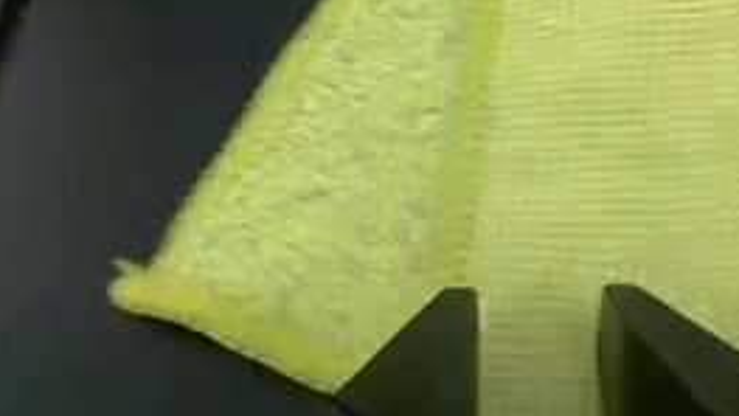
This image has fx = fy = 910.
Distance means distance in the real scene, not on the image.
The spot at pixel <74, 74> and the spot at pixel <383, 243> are 68 mm apart.
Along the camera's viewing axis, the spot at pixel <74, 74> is 159 mm out.
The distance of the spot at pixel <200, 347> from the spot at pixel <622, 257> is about 61 mm.
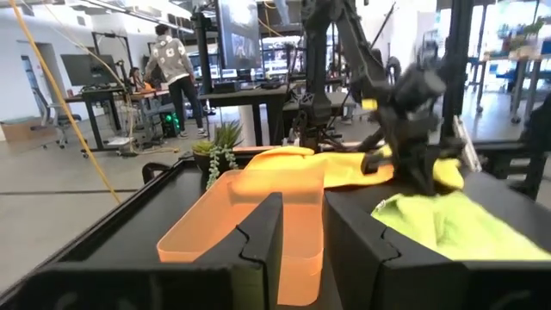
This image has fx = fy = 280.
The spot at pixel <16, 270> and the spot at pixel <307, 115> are 2162 mm apart.
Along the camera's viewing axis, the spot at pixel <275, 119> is 1386 mm out.
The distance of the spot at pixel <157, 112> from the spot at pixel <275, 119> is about 3957 mm.
